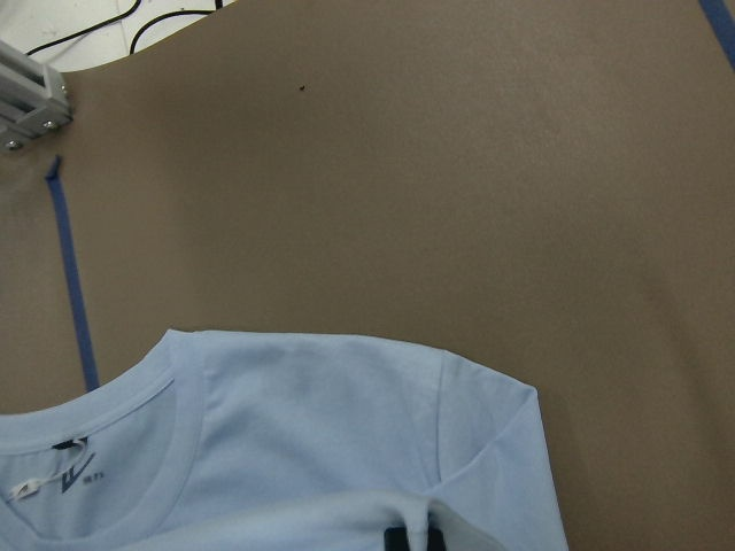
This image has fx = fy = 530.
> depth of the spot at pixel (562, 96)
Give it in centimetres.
Close to 27.9 centimetres.
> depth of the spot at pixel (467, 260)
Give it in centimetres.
Close to 28.0 centimetres.
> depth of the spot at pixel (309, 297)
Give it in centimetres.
Close to 30.0 centimetres.
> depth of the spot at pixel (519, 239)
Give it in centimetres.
Close to 27.4 centimetres.
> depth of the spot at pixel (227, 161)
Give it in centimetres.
Close to 32.8 centimetres.
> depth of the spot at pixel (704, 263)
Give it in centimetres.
Close to 25.0 centimetres.
